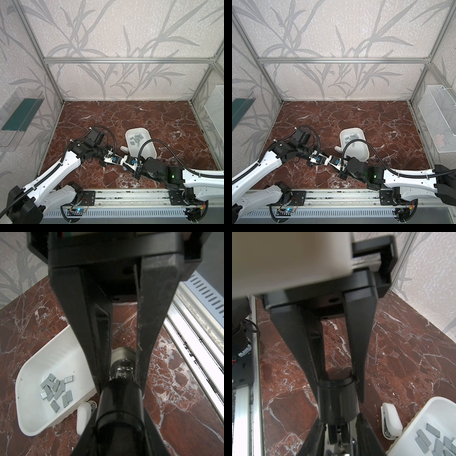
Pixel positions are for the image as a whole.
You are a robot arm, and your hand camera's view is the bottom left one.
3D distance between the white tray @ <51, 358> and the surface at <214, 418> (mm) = 380
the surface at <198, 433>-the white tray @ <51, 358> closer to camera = surface at <198, 433>
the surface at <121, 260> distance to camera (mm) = 61
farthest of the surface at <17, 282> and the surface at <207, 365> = surface at <17, 282>
